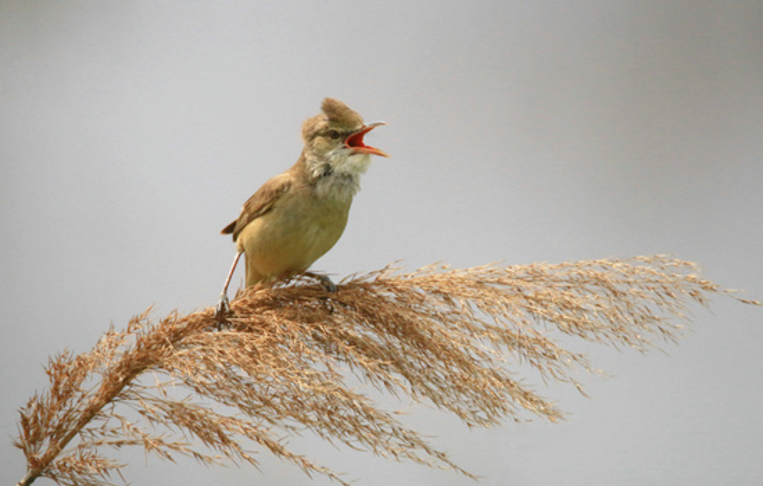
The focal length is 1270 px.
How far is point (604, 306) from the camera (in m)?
0.52
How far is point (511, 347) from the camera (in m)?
0.52
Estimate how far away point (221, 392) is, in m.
0.49
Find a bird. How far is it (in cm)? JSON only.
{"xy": [303, 200], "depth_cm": 61.9}
